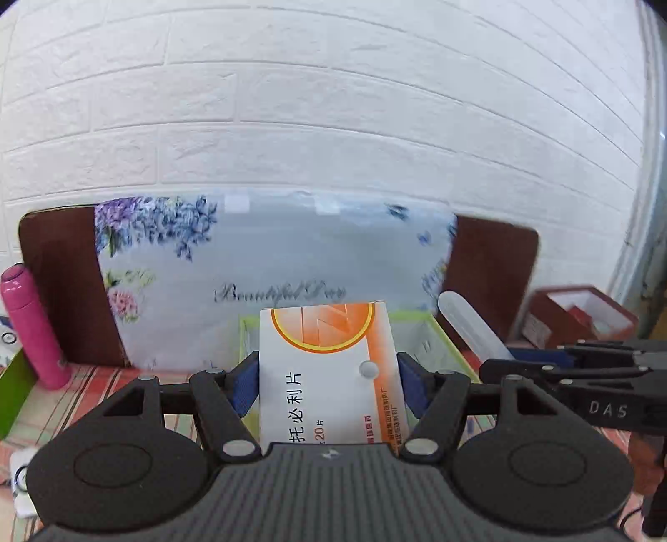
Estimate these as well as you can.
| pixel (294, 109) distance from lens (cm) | 31.1 |
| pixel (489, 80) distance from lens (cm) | 32.5 |
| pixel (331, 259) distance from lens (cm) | 37.8 |
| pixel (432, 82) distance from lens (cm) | 31.9 |
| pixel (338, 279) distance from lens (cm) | 39.2 |
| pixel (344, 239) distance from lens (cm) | 37.0 |
